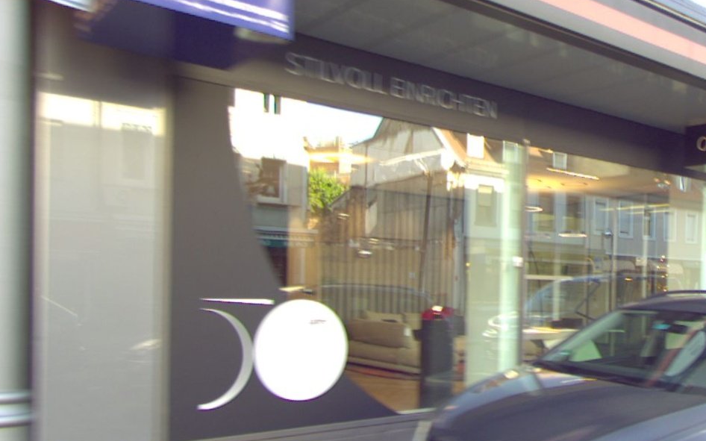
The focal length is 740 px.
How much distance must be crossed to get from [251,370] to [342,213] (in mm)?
6803

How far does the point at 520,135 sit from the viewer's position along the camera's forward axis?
7946mm

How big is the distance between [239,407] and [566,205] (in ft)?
35.7

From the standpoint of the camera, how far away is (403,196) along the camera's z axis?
1346 cm

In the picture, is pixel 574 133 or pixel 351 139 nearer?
pixel 574 133

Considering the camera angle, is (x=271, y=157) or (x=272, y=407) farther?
(x=271, y=157)

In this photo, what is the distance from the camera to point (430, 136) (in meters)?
8.62

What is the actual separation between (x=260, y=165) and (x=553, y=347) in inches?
295

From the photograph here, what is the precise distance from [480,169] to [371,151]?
181 cm

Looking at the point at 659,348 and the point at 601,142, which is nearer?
the point at 659,348

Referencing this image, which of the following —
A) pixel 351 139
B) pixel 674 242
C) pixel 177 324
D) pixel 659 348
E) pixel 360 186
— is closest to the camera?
pixel 659 348

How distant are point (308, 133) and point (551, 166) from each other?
3722 millimetres

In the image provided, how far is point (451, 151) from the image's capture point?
31.6ft

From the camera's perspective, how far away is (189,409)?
5985 mm

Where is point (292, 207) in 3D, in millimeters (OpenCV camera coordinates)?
(-1023, -196, 13566)

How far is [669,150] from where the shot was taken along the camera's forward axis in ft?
30.8

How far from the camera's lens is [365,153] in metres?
10.0

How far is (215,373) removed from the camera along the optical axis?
6.08m

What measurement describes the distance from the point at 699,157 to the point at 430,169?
4054 millimetres

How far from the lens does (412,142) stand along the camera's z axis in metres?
9.14

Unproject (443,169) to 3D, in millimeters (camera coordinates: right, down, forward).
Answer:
(1379, -740, 11282)

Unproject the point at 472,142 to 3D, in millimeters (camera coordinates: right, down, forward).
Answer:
(1386, -880, 8656)

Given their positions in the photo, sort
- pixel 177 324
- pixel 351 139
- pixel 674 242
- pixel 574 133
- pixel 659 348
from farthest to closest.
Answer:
pixel 674 242 > pixel 351 139 > pixel 574 133 > pixel 177 324 > pixel 659 348
